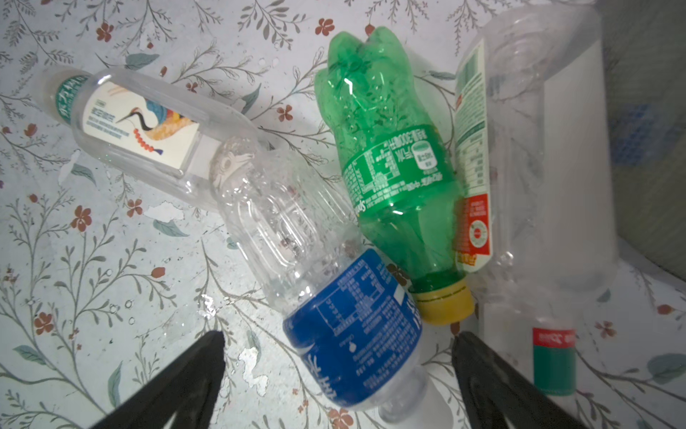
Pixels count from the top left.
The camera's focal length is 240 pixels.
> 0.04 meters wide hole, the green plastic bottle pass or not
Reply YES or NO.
NO
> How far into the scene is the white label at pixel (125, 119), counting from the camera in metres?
0.135 meters
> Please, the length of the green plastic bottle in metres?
0.155 meters
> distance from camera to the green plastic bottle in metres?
0.115 meters
